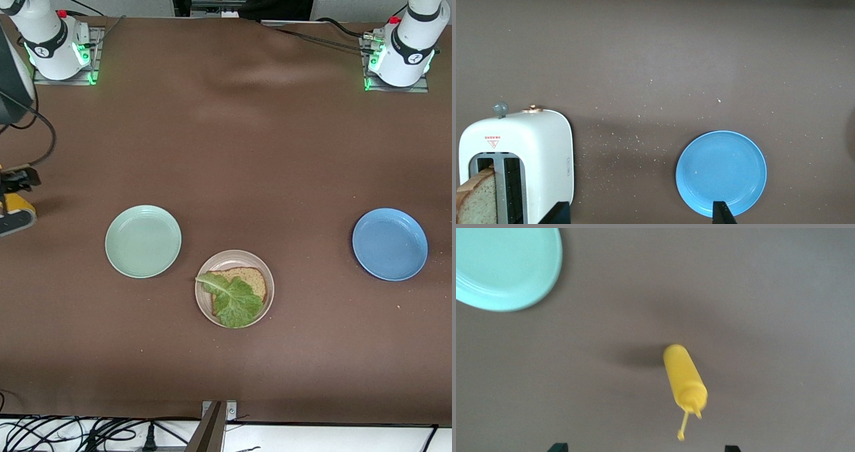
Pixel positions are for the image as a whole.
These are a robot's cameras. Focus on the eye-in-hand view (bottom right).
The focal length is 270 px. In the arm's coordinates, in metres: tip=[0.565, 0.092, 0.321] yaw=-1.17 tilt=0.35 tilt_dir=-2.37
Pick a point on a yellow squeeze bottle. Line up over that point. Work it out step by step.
Yellow squeeze bottle: pixel (685, 377)
Spot straight below the gripper: (632, 309)
Error right in the image ~ 0.068 m
Error up in the image ~ -0.075 m
Image right, in the arm's axes = (cos(yaw), sin(yaw)) = (cos(-1.17), sin(-1.17)) = (0.390, -0.921)
Image up, in the arm's axes = (-sin(yaw), cos(yaw)) = (0.921, 0.390)
Move = error right * image right + error up * image up = 0.068 * (0.390, -0.921) + (-0.075) * (0.921, 0.390) = (-0.043, -0.092) m
Target = tip + move = (0.565, 0.092) + (-0.043, -0.092) = (0.522, 0.000) m
Distance to move = sqrt((-0.043)**2 + (-0.092)**2) = 0.102 m
Lined up to begin with (within 0.02 m)? 0.102 >= 0.02, so no
